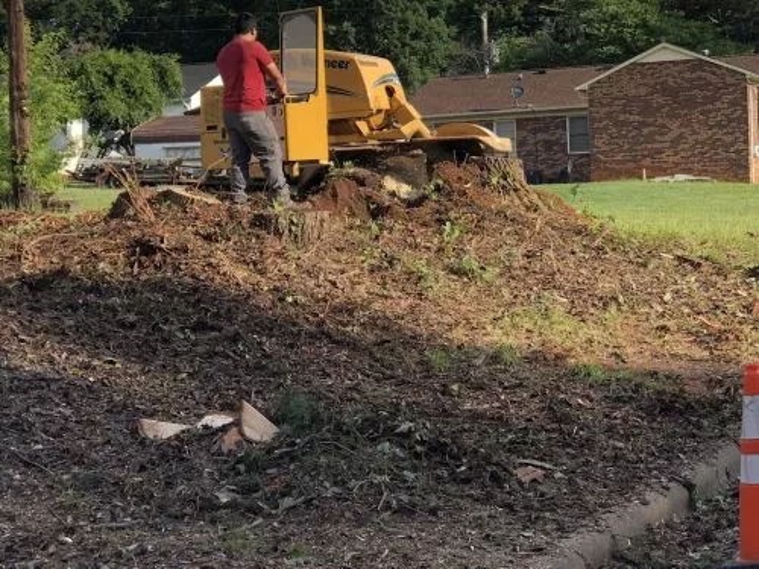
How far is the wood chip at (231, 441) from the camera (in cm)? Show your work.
Edge pixels: (232, 426), (232, 451)
True span: about 11.8 cm
Apparent span = 451 - 426 = 25 px
Focal length: about 1140 px
Distance from the camera = focal length * true span / apparent span = 1140 * 11.8 / 25 = 538.1 cm
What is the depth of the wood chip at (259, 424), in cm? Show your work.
Edge pixels: (240, 404), (276, 435)
True span: about 23.9 cm
Apparent span = sqrt((276 - 240)^2 + (435 - 404)^2) = 48 px
Distance from the camera = focal length * true span / apparent span = 1140 * 23.9 / 48 = 567.6 cm
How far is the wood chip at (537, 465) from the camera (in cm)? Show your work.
Edge pixels: (517, 460), (557, 468)
True span: about 19.9 cm
Apparent span = sqrt((557 - 517)^2 + (468 - 460)^2) = 41 px
Distance from the camera = focal length * true span / apparent span = 1140 * 19.9 / 41 = 553.3 cm
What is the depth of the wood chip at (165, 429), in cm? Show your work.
Edge pixels: (138, 422), (192, 429)
True span: about 27.0 cm
Apparent span = sqrt((192 - 138)^2 + (429 - 422)^2) = 54 px
Distance from the camera = focal length * true span / apparent span = 1140 * 27.0 / 54 = 570.0 cm
